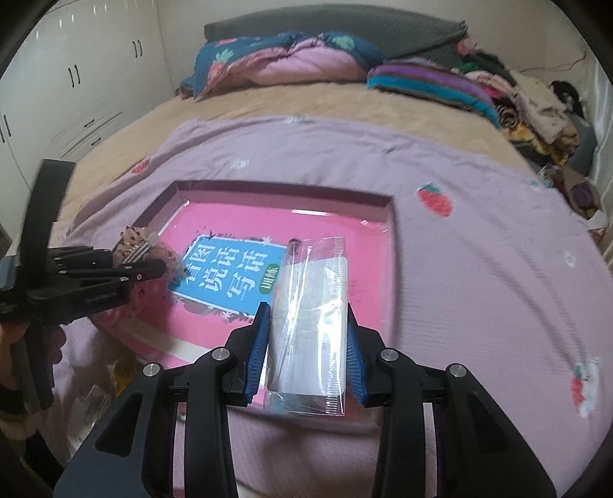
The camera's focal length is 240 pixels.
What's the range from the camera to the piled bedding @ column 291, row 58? It's roughly 0.858 m from the lens.
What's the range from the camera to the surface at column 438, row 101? It's roughly 0.720 m from the lens.
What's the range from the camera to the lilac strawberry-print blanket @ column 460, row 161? It's roughly 0.369 m from the lens.
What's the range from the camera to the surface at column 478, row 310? It's roughly 0.180 m from the lens.
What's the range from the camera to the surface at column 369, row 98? It's roughly 0.696 m from the lens.
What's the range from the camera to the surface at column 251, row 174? It's roughly 0.346 m from the lens.
